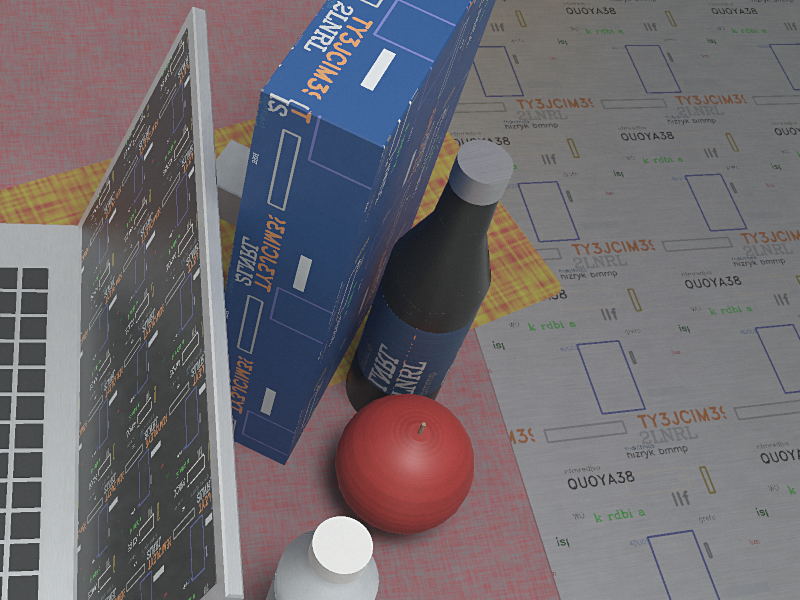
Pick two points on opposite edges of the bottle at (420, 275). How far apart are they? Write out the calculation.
True size ≈ 5.8 cm
Edges: (387, 263), (483, 298)
Size in the image = √((483 - 387)² + (298 - 263)²) = 102 px
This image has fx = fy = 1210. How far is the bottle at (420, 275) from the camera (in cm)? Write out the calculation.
Depth = focal length × true size / size in the image = 1210 × 5.8 / 102 = 68.8 cm
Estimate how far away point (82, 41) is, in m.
0.922
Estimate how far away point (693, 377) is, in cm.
202.5
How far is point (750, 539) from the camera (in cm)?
186.9
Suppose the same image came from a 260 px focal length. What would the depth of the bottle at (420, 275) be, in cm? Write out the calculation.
Depth = focal length × true size / size in the image = 260 × 5.8 / 102 = 14.8 cm
